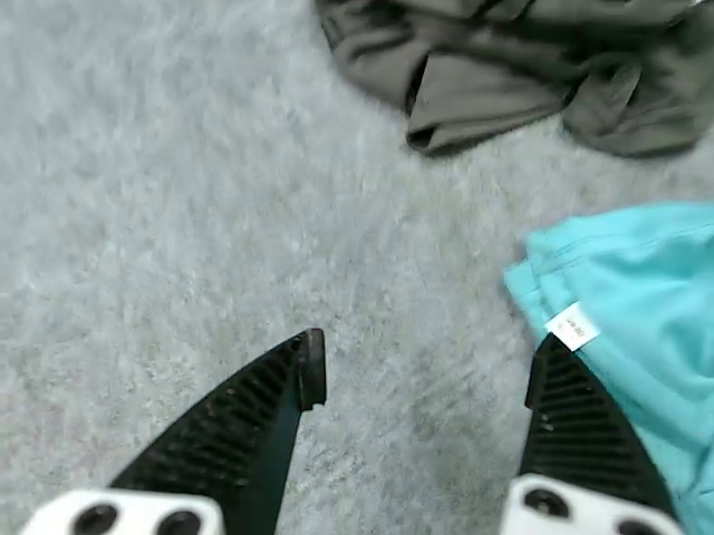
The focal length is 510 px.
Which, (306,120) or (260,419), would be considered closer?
(260,419)

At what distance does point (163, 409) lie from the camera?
20.7cm

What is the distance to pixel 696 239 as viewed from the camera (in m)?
0.193

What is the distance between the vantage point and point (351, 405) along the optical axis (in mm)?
203

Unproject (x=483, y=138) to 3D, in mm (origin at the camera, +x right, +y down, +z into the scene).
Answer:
(60, -52, 216)

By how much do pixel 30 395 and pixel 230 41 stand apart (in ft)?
0.568

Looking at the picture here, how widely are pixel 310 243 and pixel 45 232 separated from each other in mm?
115

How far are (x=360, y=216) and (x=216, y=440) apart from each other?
5.38 inches

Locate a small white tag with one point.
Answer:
(571, 328)

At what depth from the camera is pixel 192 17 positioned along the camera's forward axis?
0.229 m

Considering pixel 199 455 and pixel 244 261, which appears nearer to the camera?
pixel 199 455

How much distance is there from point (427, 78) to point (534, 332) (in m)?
0.110

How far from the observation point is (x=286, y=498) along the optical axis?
200 mm

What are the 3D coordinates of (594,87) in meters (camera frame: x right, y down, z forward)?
(0.103, -0.071, 0.209)

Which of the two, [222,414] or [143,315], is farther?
[143,315]

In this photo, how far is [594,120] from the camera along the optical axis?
0.690 feet

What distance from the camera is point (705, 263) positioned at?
0.644 ft

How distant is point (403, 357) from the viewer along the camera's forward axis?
205mm
